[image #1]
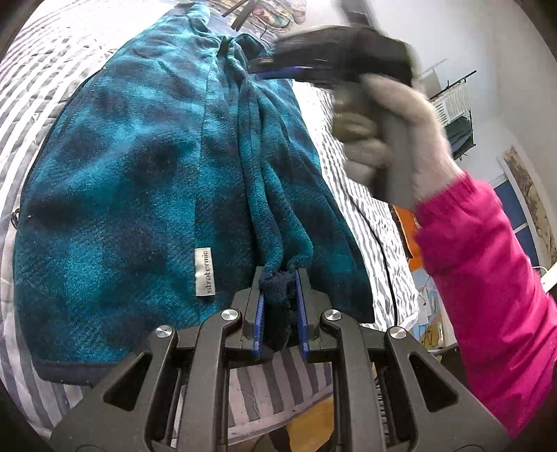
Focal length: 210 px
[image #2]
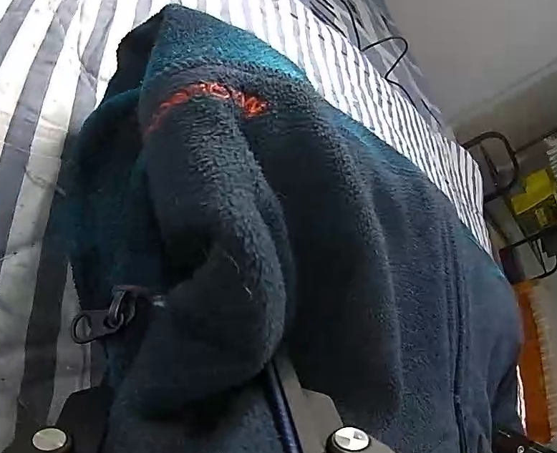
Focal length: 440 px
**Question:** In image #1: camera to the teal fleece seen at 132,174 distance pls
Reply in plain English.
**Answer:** Seen from the camera, the teal fleece seen at 132,174 lies at a depth of 11.6 centimetres.

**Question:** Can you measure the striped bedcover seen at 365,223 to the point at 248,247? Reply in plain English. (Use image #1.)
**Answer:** In the real scene, the striped bedcover seen at 365,223 and the point at 248,247 are separated by 33.7 centimetres, point to point.

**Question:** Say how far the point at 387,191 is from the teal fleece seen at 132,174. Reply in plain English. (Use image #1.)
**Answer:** The point at 387,191 and the teal fleece seen at 132,174 are 18.4 centimetres apart.

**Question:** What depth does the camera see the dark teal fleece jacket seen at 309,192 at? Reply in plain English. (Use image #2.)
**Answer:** The z-distance from the camera to the dark teal fleece jacket seen at 309,192 is 11.0 centimetres.

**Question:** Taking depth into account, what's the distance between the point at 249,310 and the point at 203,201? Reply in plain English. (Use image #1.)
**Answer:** A straight line from the point at 249,310 to the point at 203,201 would be 8.7 centimetres long.

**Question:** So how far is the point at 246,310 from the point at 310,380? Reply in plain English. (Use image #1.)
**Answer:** The distance separating the point at 246,310 and the point at 310,380 is roughly 14.1 centimetres.

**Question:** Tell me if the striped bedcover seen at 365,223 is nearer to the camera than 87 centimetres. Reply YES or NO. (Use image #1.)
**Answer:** YES

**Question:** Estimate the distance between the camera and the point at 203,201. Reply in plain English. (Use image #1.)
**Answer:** Relative to the camera, the point at 203,201 sits at a depth of 14.2 centimetres.

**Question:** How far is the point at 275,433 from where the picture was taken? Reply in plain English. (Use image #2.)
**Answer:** Relative to the camera, the point at 275,433 sits at a depth of 8.2 centimetres.

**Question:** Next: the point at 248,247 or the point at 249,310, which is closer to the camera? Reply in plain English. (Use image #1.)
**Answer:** Of the point at 248,247 and the point at 249,310, the lower depth value goes to the point at 249,310.

